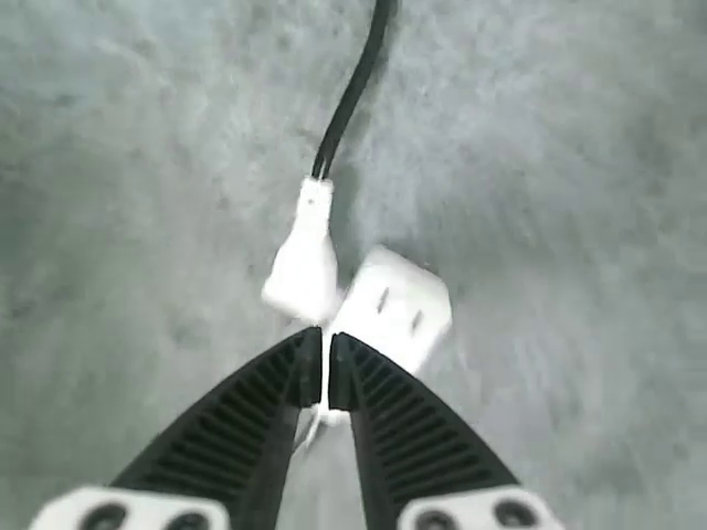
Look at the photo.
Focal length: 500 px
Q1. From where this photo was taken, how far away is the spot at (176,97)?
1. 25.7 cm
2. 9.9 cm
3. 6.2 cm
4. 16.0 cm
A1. 4

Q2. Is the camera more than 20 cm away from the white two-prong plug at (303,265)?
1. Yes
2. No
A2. 2

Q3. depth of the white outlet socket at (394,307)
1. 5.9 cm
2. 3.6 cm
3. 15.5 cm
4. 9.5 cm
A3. 3

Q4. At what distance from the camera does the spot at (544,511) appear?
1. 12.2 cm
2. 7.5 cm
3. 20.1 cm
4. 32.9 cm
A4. 2

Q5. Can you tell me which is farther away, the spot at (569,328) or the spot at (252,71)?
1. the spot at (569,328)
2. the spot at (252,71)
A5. 1

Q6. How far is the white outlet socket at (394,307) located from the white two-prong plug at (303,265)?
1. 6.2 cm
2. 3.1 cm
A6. 2

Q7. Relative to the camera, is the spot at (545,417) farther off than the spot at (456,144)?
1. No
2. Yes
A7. 2

